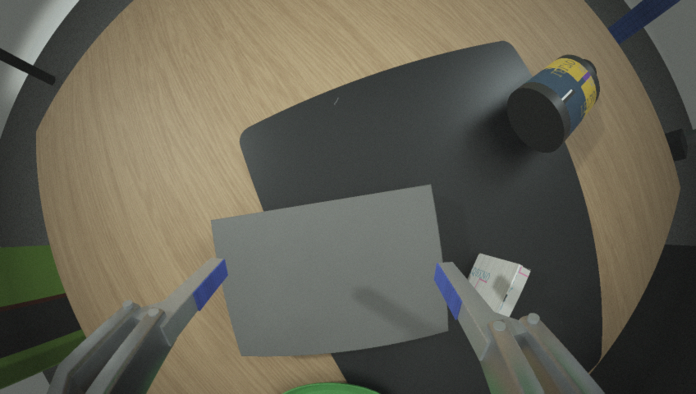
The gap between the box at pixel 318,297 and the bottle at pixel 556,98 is 5.0 inches.
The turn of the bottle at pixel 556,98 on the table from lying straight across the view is 35°.
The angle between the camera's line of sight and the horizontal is 86°.
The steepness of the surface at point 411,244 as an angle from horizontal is 0°.
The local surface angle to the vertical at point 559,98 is 81°.
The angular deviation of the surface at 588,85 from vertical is 77°.
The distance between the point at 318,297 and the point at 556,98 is 10.0 inches.
